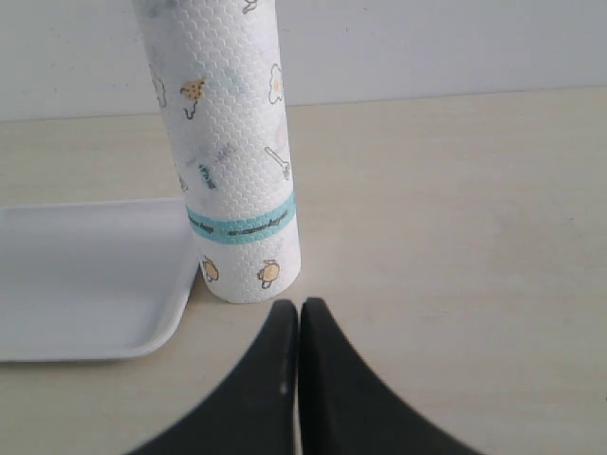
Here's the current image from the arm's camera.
If the tray near x=98, y=275 were shoved to the left across the picture, would it head toward the middle or the edge?
Answer:
the edge
If the tray near x=98, y=275 were nudged away from the picture's centre line, which way would it travel, left or right?
Answer:
left
